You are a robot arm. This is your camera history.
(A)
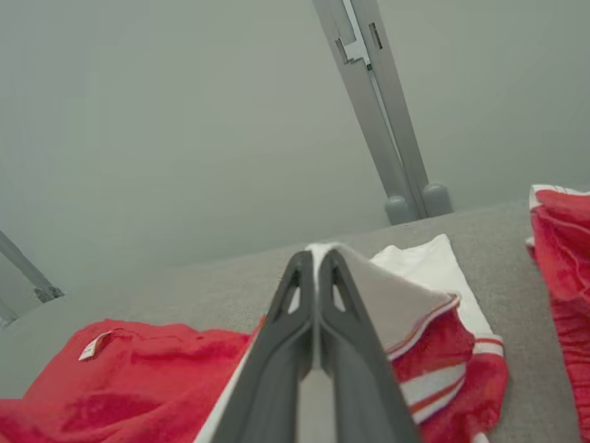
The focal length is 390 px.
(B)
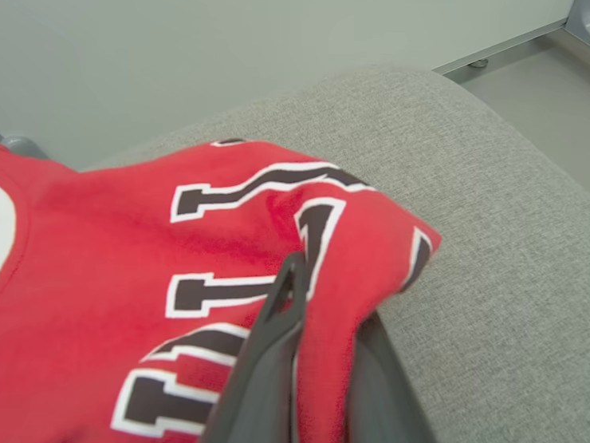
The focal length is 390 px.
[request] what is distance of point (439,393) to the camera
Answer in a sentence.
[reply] Point (439,393) appears at a camera distance of 14.0 cm.
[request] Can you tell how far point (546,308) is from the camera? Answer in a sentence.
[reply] Point (546,308) has a depth from the camera of 15.3 cm.
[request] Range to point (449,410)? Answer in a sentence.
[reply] The distance from the camera to point (449,410) comes out to 13.7 cm.
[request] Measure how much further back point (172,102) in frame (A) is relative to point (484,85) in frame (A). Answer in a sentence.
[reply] Seen from the camera, point (172,102) in frame (A) lies further off than point (484,85) in frame (A) by about 12.2 cm.
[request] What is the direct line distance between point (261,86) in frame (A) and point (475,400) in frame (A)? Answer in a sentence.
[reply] distance from point (261,86) in frame (A) to point (475,400) in frame (A) is roughly 50.8 cm
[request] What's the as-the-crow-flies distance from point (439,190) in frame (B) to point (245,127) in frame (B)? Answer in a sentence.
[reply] Going straight from point (439,190) in frame (B) to point (245,127) in frame (B) covers 11.0 cm.
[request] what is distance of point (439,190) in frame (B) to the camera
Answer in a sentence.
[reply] Along the camera's viewing axis, point (439,190) in frame (B) is 18.8 cm out.
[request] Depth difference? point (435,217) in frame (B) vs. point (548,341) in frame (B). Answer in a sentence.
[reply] Relative to the camera, point (435,217) in frame (B) is deeper than point (548,341) in frame (B) by 3.3 cm.
